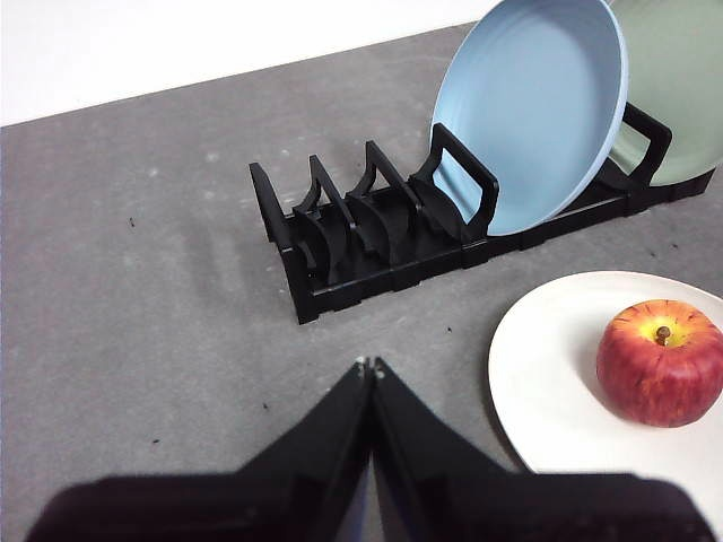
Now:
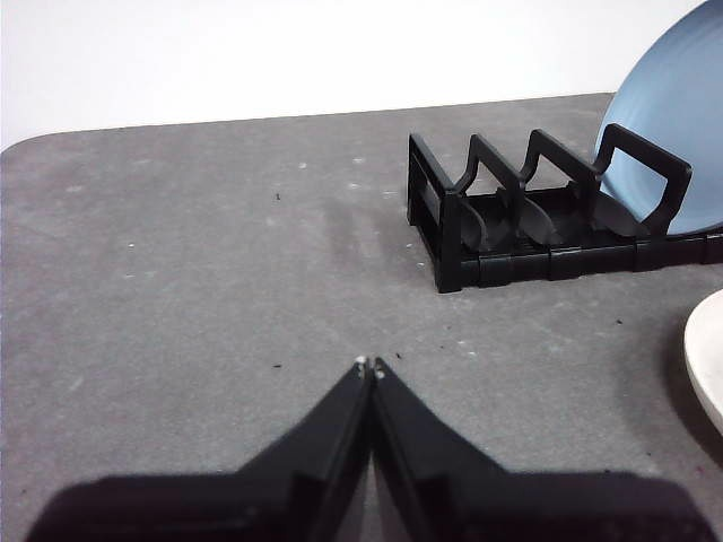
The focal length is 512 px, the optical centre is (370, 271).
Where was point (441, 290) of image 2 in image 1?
[300, 321]
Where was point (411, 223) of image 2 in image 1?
[270, 239]
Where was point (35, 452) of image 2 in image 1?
out of view
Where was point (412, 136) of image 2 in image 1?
[252, 164]
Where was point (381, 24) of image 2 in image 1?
out of view
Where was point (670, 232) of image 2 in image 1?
[489, 233]
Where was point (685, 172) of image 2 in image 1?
[493, 186]
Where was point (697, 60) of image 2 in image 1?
[508, 51]
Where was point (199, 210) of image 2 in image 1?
[50, 255]
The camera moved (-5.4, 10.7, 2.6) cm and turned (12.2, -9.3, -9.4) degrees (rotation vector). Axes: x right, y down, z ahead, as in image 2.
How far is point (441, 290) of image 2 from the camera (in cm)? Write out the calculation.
Same point in image 1: (300, 321)
Lens distortion: small
With the camera's turn undone = (300, 321) rotated by (-12.2, 9.3, 9.4) degrees = (366, 428)
Disparity in y = 428 − 290 = 138 px
Pixels from centre = 428 − 271 = 157 px
Depth = (focal length × move down − pixels from centre × move ahead) / disparity = (512 × 10.7 − 157 × 2.6) / 138 = (5478.4 − 408.2) / 138 = 5070.2 / 138 = 36.7 cm
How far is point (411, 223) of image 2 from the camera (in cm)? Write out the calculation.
Same point in image 1: (270, 239)
Lens distortion: small
With the camera's turn undone = (270, 239) rotated by (-12.2, 9.3, 9.4) degrees = (351, 339)
Disparity in y = 339 − 223 = 116 px
Pixels from centre = 339 − 271 = 68 px
Depth = (focal length × move down − pixels from centre × move ahead) / disparity = (512 × 10.7 − 68 × 2.6) / 116 = (5478.4 − 176.8) / 116 = 5301.6 / 116 = 45.7 cm
